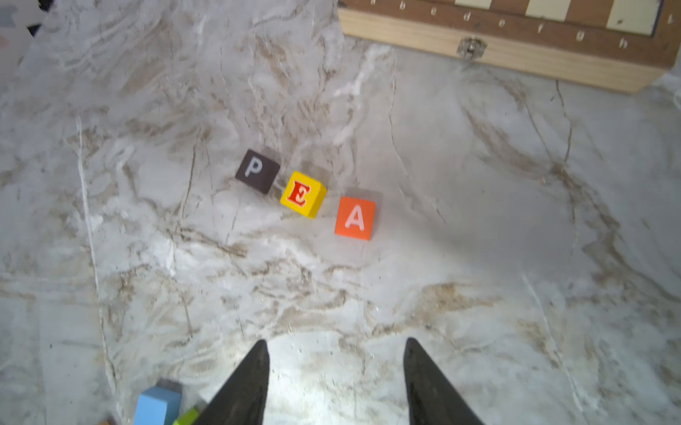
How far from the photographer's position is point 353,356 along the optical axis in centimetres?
19.9

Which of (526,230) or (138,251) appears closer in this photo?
(526,230)

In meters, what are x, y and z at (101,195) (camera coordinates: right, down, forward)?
(-0.267, -0.017, 0.272)

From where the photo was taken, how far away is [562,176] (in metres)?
0.19

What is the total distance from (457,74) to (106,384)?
42.2 centimetres

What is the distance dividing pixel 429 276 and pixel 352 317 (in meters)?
0.07

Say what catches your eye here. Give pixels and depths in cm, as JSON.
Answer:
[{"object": "bench", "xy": [487, 220], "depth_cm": 19.6}]

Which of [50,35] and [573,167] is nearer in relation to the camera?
[573,167]

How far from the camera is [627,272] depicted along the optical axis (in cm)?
17.5

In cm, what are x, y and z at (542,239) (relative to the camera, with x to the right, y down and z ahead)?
(15.0, 1.9, 18.7)

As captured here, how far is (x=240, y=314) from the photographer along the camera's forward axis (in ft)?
0.72

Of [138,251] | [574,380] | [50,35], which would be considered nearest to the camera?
[574,380]

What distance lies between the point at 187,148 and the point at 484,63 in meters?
0.29

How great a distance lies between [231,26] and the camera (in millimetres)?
273

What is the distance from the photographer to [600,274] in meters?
0.18

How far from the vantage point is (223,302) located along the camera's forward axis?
22.6 cm

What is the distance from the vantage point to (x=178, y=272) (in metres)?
0.24
